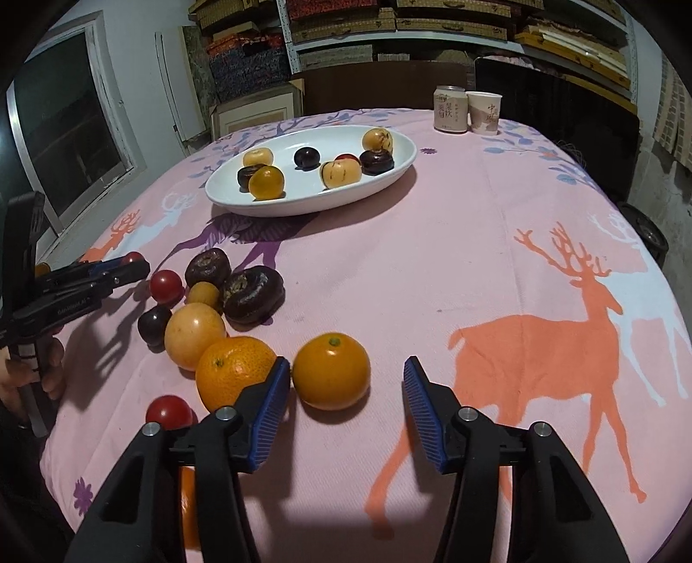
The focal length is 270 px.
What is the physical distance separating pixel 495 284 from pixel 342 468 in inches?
5.87

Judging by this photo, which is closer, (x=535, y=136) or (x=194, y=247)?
(x=194, y=247)

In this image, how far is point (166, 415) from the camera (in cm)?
10.8

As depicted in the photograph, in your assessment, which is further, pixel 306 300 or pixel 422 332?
pixel 306 300

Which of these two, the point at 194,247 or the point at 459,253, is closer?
the point at 459,253

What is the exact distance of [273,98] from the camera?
1.115 metres

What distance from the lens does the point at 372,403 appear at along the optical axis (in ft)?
0.419

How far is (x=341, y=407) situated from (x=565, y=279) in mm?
188

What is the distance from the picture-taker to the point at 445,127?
1.300 ft

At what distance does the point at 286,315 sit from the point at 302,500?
0.376 ft

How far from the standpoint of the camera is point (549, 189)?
236 millimetres

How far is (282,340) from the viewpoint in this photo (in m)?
0.161

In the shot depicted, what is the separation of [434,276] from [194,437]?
0.547ft

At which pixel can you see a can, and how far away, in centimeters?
[451, 108], 36.3 centimeters

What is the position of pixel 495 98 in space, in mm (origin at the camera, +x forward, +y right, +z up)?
(326, 266, 353)

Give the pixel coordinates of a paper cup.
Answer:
(485,113)

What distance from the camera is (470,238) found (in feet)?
0.651

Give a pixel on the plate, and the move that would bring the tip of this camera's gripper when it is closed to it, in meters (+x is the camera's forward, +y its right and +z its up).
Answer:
[234, 204], offset (0.085, -0.104, 0.118)

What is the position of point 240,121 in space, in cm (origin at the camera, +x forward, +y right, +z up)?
(122.3, -62.8, 101.0)

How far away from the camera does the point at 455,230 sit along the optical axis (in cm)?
20.7
